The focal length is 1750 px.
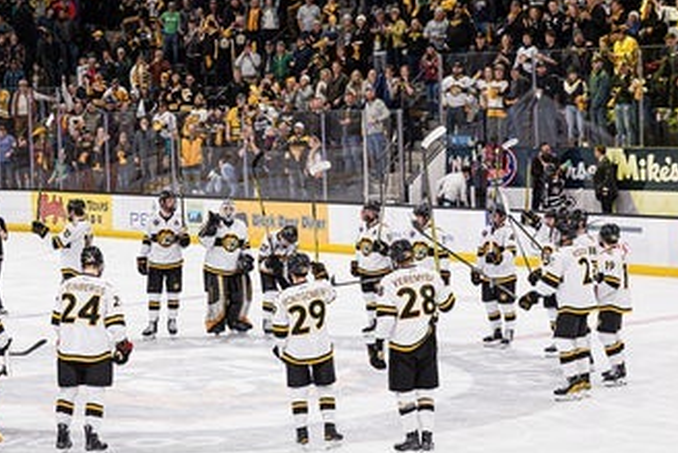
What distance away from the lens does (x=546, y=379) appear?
49.8 ft

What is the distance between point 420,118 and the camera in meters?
25.1

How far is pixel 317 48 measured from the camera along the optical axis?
29.2 m

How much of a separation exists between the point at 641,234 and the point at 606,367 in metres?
7.00

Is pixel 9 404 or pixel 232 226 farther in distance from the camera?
pixel 232 226

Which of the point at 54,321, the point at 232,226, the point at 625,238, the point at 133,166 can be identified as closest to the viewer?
the point at 54,321

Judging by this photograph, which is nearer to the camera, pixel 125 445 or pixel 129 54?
pixel 125 445

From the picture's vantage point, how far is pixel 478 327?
18.5m

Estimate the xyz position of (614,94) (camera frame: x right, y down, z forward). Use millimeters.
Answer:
(3587, -1726, 22951)

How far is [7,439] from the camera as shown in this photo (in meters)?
12.7

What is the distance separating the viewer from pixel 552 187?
2314cm

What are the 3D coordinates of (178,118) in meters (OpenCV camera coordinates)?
(-2.54, -1.71, 27.66)

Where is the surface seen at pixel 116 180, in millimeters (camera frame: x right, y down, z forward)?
(-3713, -757, 29075)

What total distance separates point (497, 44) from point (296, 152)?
3.69m

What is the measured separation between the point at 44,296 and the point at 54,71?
43.8ft

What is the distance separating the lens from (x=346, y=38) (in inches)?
1158

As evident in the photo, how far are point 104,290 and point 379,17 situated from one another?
17720 millimetres

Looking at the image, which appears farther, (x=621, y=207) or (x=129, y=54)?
(x=129, y=54)

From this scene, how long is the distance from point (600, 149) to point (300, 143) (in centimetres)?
481

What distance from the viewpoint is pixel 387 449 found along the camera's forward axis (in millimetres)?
12325

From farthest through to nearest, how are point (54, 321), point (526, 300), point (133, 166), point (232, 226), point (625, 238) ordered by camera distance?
point (133, 166)
point (625, 238)
point (232, 226)
point (526, 300)
point (54, 321)

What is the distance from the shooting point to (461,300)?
2072 centimetres

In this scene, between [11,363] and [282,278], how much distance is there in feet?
8.68
